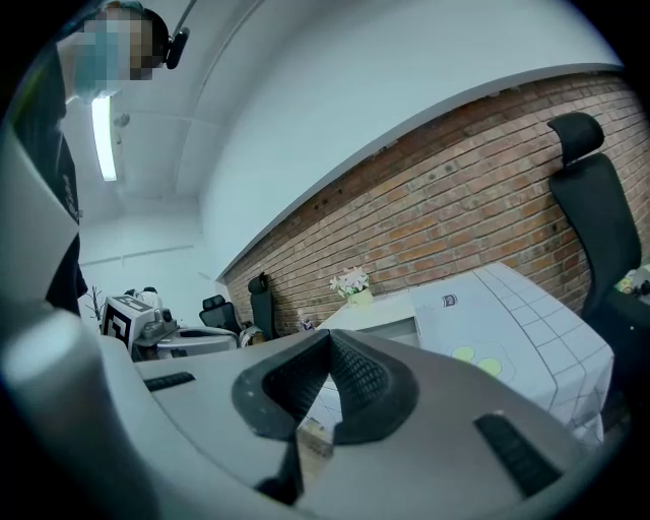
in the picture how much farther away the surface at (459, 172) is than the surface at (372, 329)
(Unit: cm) 10.3
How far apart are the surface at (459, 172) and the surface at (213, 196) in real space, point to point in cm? 259.7
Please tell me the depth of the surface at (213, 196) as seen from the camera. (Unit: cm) 180.9
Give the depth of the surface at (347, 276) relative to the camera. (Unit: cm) 71.9
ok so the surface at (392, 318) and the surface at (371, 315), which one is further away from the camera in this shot surface at (371, 315)
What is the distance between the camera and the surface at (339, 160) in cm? 66.9
